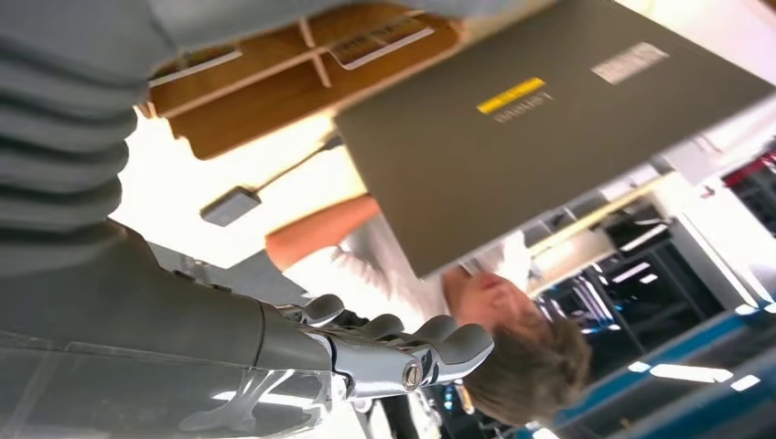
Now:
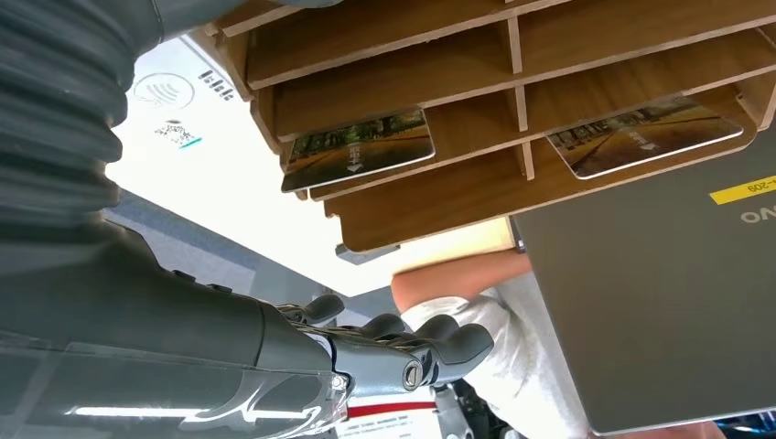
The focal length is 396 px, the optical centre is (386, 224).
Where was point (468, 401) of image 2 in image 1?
hidden
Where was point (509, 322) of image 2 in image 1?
[372, 257]
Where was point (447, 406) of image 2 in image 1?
hidden
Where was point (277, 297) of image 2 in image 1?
hidden
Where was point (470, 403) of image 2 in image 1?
hidden
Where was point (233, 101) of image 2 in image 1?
hidden
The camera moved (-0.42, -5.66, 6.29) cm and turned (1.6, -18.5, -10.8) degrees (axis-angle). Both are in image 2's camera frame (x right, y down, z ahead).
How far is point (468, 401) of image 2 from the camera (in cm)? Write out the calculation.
Same point in image 1: hidden, so can't triangulate
Depth by eye ≈ 183.7 cm
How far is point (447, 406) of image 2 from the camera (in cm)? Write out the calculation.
Same point in image 1: hidden, so can't triangulate
Depth by eye ≈ 181.5 cm
